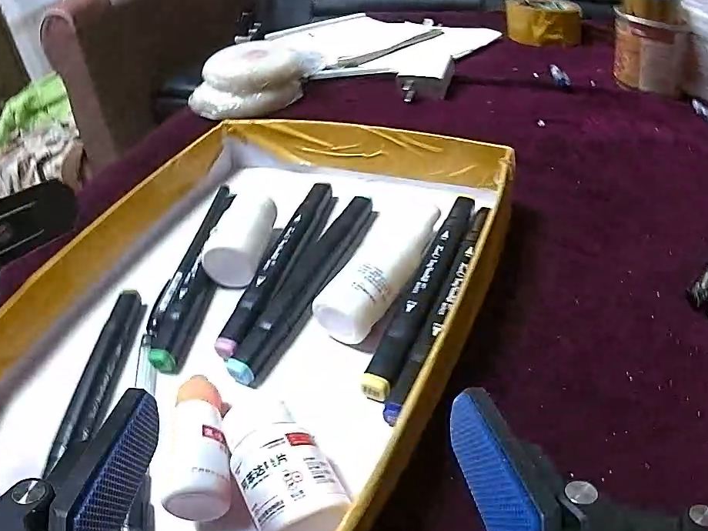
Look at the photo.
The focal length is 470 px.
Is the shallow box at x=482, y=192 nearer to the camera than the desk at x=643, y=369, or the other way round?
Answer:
The desk.
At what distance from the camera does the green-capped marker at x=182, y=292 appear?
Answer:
~26 cm.
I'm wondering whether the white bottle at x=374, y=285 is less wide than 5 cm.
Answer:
Yes.
